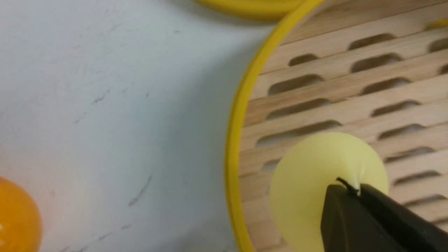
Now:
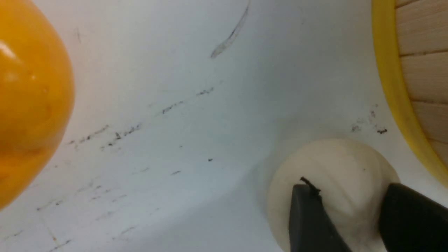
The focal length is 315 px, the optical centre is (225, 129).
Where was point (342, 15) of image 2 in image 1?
[195, 174]
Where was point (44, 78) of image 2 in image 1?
[20, 228]
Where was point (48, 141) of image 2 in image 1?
out of view
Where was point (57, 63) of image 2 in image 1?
[28, 219]
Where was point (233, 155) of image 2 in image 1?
out of view
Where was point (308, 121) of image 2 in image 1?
[179, 235]
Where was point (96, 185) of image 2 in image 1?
out of view
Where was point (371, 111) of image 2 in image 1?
[218, 228]
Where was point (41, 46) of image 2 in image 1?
[21, 213]
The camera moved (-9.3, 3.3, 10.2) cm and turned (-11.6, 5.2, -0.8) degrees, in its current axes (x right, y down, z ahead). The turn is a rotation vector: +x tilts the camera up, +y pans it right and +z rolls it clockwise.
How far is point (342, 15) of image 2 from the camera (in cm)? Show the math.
Match in image 1: (195, 174)
Lens distortion: small
With the camera's turn undone = (195, 174) rotated by (11.6, -5.2, 0.8) degrees = (166, 109)
Parallax in x = 166 - 342 = -176 px
Pixels from centre = 166 - 225 = -59 px
Depth = (focal length * move right - pixels from centre * move ahead) / parallax = (315 * (-9.3) - (-59) * 10.2) / (-176) = (-2929.5 - (-601.8)) / (-176) = -2327.7 / (-176) = 13.2 cm
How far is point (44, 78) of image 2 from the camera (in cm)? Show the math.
Match in image 1: (20, 228)
Lens distortion: small
With the camera's turn undone = (20, 228) rotated by (11.6, -5.2, 0.8) degrees = (-14, 162)
Parallax in y = 162 - 78 = 84 px
Pixels from centre = 162 - 129 = 33 px
Depth = (focal length * move down - pixels from centre * move ahead) / parallax = (315 * 3.3 - 33 * 10.2) / 84 = (1039.5 - 336.6) / 84 = 702.9 / 84 = 8.4 cm
